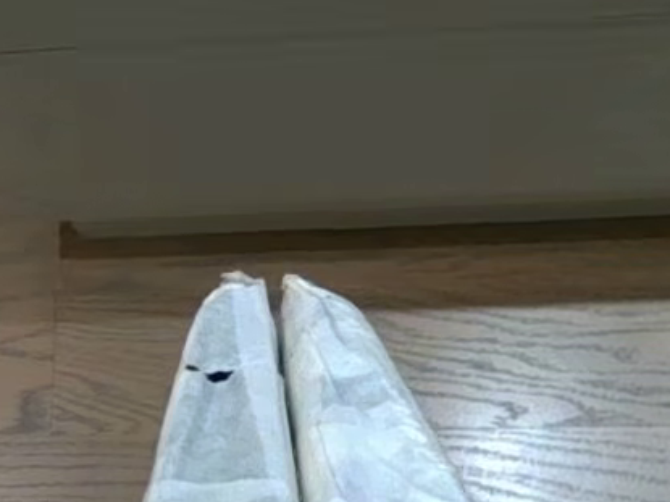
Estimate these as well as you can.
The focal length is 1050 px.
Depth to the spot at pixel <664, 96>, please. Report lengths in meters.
It's roughly 0.737 meters from the lens.
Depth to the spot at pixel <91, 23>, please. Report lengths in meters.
It's roughly 0.601 meters from the lens.
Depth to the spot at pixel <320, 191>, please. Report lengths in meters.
It's roughly 0.844 meters from the lens.
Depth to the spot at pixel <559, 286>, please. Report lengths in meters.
It's roughly 0.975 meters from the lens.
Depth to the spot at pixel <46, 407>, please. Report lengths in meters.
It's roughly 0.905 meters from the lens.
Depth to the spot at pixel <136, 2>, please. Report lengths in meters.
It's roughly 0.585 meters from the lens.
